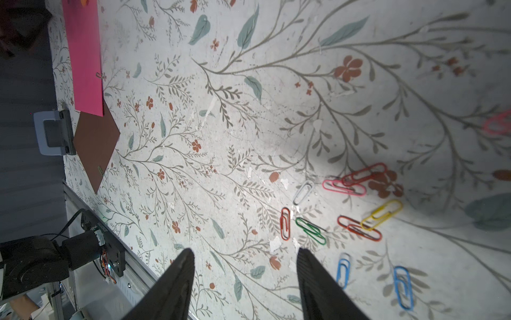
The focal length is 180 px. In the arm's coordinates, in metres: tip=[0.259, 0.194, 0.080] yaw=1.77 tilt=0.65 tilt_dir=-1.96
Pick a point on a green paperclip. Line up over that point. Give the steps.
Green paperclip: at (313, 230)
Spot straight below the gripper: (293, 210)
Gap right in the image ≈ 0.017 m
Gap up in the image ≈ -0.013 m
Image right, in the arm's axes = (cos(yaw), sin(yaw)) = (cos(1.77), sin(1.77)) = (-0.198, 0.980)
Image up, in the arm's axes = (-sin(yaw), cos(yaw)) = (-0.980, -0.198)
Move = gap right · image right + gap up · image up = 0.017 · (-0.198, 0.980) + (-0.013) · (-0.980, -0.198) = (0.009, 0.019) m
Goal = tip + move = (0.259, 0.194) + (0.009, 0.019) = (0.268, 0.213) m
Length of the move = √(0.009² + 0.019²) = 0.021 m
Lined up before moving (within 0.02 m)? 0.021 ≥ 0.02, so no
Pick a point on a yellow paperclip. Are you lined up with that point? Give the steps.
Yellow paperclip: at (382, 218)
Spot straight below the gripper: (293, 210)
Gap right in the image ≈ 0.061 m
Gap up in the image ≈ 0.009 m (measured parallel to the ground, though from here the point appears below the landing spot)
Image right, in the arm's axes = (cos(yaw), sin(yaw)) = (cos(1.77), sin(1.77)) = (-0.198, 0.980)
Image up, in the arm's axes = (-sin(yaw), cos(yaw)) = (-0.980, -0.198)
Move = gap right · image right + gap up · image up = 0.061 · (-0.198, 0.980) + 0.009 · (-0.980, -0.198) = (-0.021, 0.058) m
Goal = tip + move = (0.259, 0.194) + (-0.021, 0.058) = (0.238, 0.252) m
Length of the move = √((-0.021)² + 0.058²) = 0.062 m
Lined up (within 0.02 m)? 0.062 ≥ 0.02, so no
